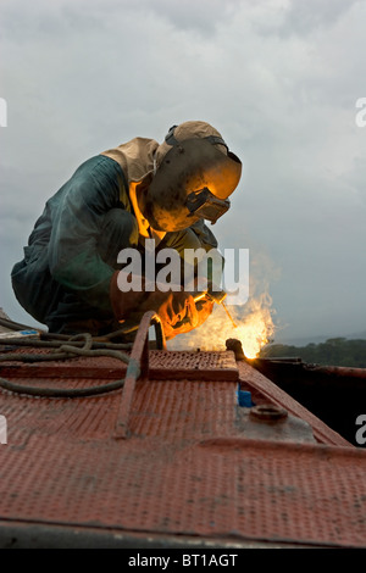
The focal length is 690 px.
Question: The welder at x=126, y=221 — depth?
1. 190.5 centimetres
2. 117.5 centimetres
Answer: 1

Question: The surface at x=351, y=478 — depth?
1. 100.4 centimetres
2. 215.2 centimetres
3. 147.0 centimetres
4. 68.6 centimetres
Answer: 1

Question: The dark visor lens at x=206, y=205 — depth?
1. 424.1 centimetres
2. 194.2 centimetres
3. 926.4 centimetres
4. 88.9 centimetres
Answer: 2

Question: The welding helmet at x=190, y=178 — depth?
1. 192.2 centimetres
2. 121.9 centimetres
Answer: 1

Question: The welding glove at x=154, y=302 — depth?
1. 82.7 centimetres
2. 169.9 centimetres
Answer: 2

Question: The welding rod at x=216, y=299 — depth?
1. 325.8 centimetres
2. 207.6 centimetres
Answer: 2

